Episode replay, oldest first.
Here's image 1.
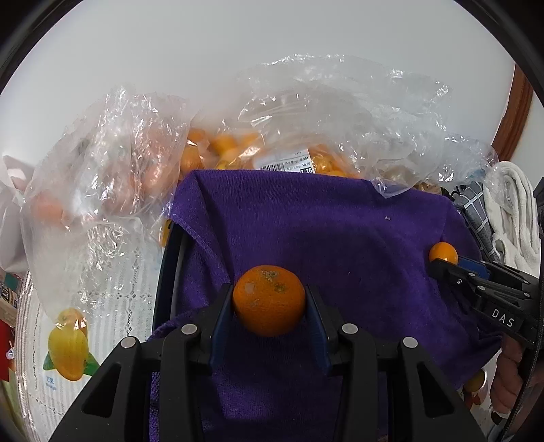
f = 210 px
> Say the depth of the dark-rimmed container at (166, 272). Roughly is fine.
12 cm
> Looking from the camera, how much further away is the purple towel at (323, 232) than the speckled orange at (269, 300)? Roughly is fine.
9 cm
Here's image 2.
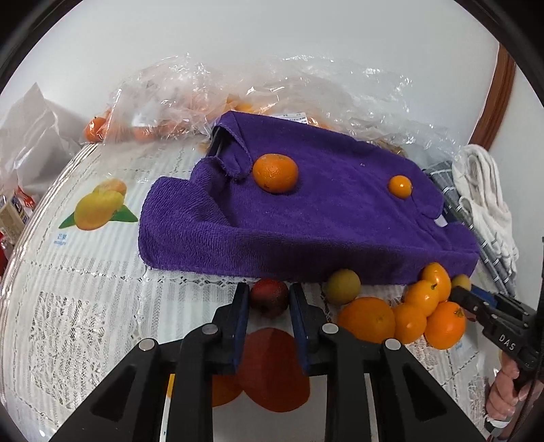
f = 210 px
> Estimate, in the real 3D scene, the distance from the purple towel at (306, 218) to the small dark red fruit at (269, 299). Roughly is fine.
9 cm
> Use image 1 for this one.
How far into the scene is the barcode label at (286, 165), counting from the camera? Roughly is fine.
19 cm
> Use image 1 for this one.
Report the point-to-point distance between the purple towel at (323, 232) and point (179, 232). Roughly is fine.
12 cm
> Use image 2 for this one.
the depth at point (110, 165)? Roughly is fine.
18 cm
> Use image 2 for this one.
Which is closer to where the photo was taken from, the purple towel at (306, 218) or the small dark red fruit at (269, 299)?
The small dark red fruit
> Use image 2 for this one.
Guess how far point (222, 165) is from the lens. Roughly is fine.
16 cm
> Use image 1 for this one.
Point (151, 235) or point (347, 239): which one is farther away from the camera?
Point (347, 239)
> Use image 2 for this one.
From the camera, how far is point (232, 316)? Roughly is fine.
9 cm
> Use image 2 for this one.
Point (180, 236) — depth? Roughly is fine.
11 cm
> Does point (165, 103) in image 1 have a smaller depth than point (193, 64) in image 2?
Yes
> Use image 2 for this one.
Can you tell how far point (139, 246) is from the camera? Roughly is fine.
12 cm
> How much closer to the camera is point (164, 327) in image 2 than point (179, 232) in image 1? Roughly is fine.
3 cm
